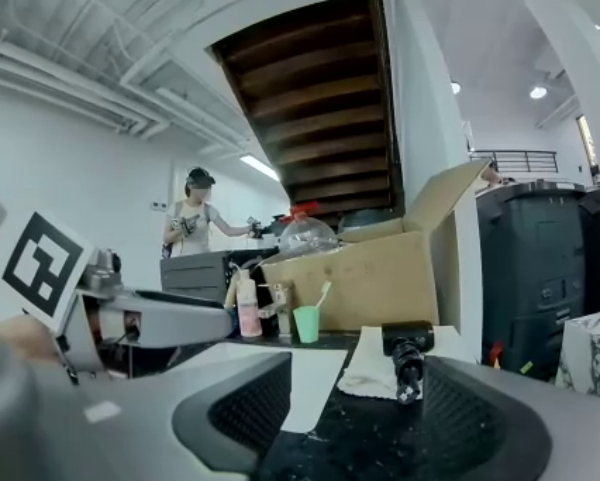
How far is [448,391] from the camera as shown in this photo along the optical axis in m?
0.052

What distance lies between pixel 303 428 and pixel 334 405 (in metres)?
0.064

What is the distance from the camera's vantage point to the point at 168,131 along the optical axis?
255.5cm

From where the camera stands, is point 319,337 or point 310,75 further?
point 310,75

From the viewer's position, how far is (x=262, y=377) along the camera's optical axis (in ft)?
0.240

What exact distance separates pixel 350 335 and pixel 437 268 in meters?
0.720

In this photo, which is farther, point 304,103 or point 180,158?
point 180,158

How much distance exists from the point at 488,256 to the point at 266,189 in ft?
13.663

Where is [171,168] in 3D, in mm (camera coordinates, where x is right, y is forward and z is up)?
(-1709, 2653, 927)

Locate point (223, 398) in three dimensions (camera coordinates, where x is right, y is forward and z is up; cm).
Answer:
(-2.6, 5.6, -4.7)

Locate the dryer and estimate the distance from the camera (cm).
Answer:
[406,353], 31.4 cm

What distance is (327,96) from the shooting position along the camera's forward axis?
1604 mm

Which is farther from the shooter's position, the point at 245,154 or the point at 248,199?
the point at 248,199

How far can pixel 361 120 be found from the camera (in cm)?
170.8

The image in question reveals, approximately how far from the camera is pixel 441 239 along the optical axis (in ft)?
2.806

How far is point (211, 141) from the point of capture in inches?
112.90

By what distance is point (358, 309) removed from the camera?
0.591m

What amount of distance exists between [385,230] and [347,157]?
1.404 metres
